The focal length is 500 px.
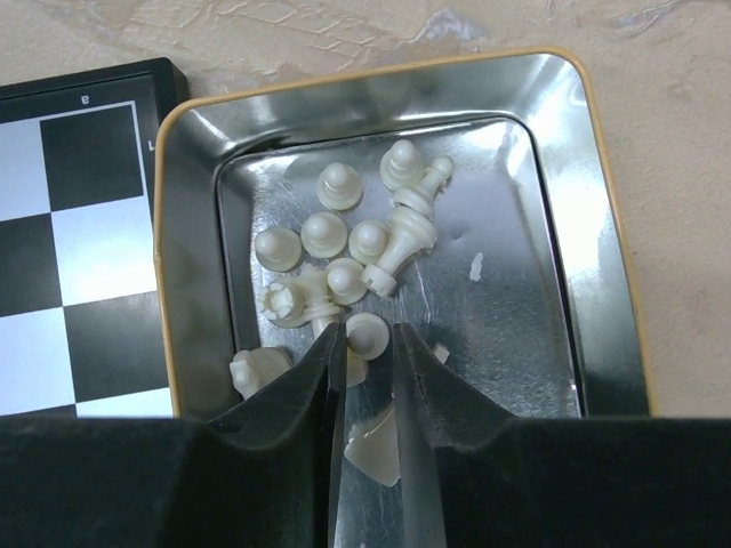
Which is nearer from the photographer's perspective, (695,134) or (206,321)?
(206,321)

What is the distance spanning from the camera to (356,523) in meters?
0.164

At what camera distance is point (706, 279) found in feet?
0.561

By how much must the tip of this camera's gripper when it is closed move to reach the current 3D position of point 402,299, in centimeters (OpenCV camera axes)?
(1.1, -0.9, 1.9)

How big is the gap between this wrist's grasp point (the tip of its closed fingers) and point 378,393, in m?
0.024

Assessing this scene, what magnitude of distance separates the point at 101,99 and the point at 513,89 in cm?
13.5

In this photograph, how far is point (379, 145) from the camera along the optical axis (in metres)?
0.173

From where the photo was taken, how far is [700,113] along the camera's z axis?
17.6cm

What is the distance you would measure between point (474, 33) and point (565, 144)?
0.063 m

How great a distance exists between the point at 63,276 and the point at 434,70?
132mm

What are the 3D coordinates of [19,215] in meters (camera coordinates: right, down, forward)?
(-0.114, -0.019, 0.164)

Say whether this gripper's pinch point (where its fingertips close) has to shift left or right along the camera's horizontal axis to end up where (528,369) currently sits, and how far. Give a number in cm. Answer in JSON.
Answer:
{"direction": "right", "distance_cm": 5.4}

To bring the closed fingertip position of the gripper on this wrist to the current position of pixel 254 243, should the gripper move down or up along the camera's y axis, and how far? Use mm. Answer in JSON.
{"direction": "up", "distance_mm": 28}

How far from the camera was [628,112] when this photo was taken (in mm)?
177

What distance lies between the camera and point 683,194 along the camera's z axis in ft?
0.570

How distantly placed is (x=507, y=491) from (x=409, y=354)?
0.236 feet

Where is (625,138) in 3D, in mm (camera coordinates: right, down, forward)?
(93, -49, 176)

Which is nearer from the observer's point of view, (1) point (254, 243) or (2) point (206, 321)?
(2) point (206, 321)

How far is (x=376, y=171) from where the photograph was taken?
172 mm

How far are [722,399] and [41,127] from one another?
0.249m

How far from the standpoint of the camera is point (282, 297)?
0.148 meters

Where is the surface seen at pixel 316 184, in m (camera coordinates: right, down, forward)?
(-0.017, -0.031, 0.172)

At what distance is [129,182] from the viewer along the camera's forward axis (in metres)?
0.164

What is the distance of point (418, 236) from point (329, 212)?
3.1 cm
